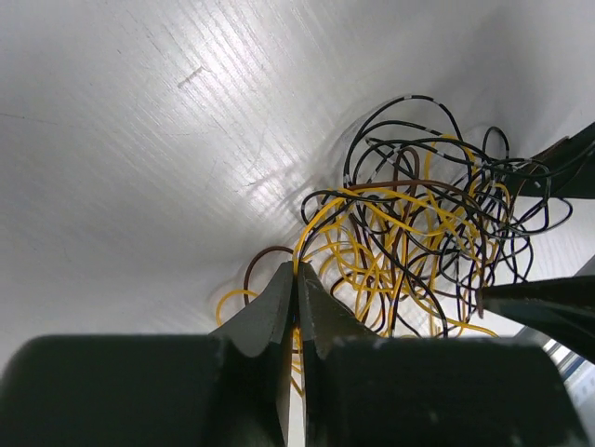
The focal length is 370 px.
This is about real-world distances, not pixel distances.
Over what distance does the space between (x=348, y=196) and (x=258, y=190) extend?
35 millimetres

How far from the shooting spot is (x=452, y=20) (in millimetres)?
141

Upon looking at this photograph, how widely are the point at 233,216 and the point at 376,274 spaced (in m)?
0.071

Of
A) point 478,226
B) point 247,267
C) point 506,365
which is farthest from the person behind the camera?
point 478,226

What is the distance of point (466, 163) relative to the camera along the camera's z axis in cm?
15.9

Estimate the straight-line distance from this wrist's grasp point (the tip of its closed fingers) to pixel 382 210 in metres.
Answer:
0.052

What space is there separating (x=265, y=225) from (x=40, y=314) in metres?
0.083

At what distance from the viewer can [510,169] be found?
0.172m

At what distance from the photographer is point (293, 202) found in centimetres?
14.5

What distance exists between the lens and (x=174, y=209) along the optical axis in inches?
5.02

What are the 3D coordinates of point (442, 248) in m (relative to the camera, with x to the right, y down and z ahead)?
(0.077, 0.007, 0.181)

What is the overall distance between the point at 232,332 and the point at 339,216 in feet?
0.282

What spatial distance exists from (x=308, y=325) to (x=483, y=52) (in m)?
0.144

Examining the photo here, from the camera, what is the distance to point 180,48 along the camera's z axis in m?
0.110

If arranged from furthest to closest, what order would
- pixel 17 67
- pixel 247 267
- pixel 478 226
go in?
pixel 478 226 > pixel 247 267 > pixel 17 67

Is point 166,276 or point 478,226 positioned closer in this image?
point 166,276

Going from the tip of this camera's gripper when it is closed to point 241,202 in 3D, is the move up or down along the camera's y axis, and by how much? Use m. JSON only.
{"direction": "up", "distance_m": 0.029}

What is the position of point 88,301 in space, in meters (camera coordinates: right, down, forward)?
(-0.070, 0.024, 0.128)

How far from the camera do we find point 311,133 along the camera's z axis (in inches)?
5.37

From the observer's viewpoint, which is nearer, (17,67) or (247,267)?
(17,67)

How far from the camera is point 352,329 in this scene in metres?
0.081

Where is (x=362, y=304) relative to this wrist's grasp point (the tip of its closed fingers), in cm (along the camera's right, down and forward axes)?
(3.8, 1.8, 3.0)

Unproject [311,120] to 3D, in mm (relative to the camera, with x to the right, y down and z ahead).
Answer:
(9, -42, 135)

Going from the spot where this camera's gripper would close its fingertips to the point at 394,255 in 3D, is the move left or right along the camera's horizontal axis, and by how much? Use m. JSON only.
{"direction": "right", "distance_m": 0.049}

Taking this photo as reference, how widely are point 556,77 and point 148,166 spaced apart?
19.5 cm

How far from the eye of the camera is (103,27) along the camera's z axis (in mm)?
101

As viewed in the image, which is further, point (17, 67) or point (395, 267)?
point (395, 267)
